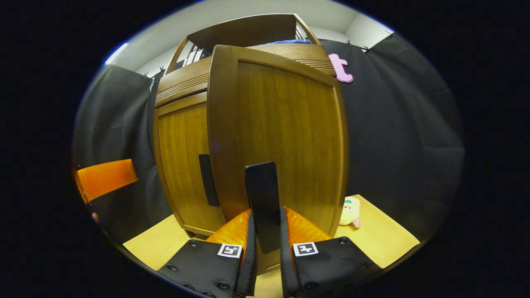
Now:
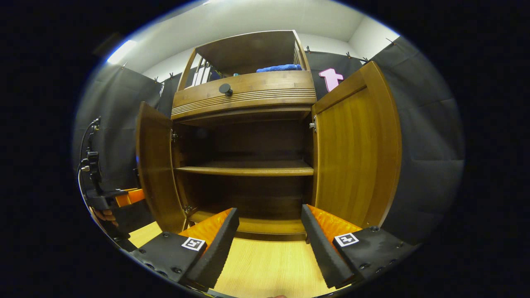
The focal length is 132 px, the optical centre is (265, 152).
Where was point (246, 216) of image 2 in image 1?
hidden
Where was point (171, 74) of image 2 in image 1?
[161, 68]
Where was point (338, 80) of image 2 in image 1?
[343, 65]
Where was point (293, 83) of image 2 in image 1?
[304, 55]
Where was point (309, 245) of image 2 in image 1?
hidden
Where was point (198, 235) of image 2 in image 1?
on the gripper
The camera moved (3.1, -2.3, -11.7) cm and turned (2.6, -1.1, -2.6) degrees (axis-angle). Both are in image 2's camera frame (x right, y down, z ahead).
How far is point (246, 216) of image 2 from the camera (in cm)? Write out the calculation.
Same point in image 1: hidden, so can't triangulate
Depth by eye ≈ 60.4 cm
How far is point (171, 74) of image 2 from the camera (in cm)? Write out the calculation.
Same point in image 1: (161, 68)
Lens distortion: too large to triangulate
Depth by eye ≈ 90.3 cm
